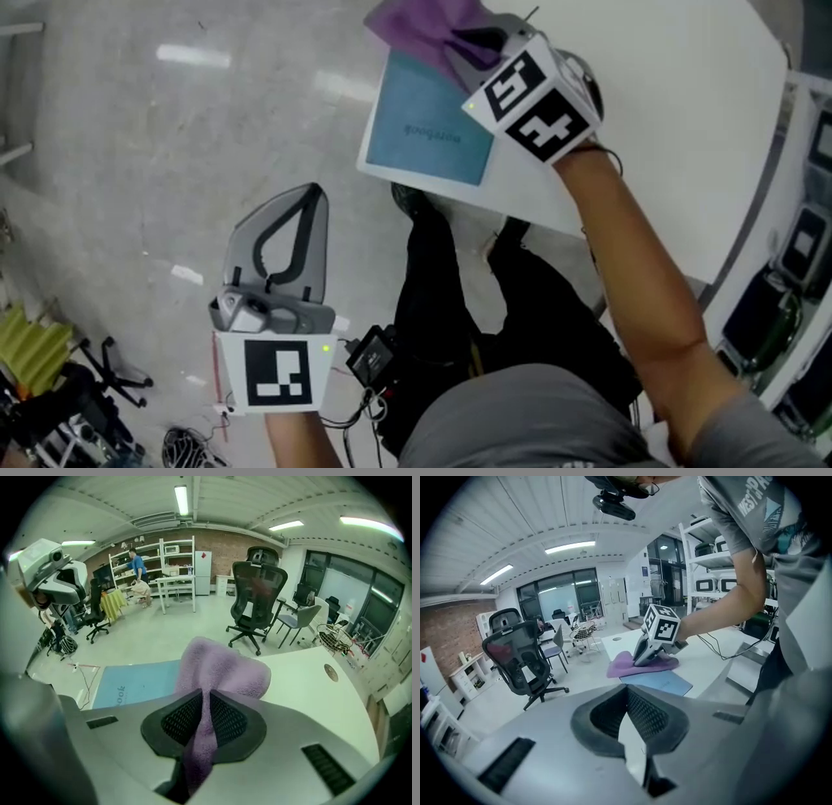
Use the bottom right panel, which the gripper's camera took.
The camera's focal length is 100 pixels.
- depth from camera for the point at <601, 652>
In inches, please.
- 81.8 in
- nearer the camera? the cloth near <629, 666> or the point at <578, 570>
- the cloth near <629, 666>
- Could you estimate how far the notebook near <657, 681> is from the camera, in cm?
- 25.4 cm
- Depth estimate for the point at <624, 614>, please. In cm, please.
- 389.5 cm
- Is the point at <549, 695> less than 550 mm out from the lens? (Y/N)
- N
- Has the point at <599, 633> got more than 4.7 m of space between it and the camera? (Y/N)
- N
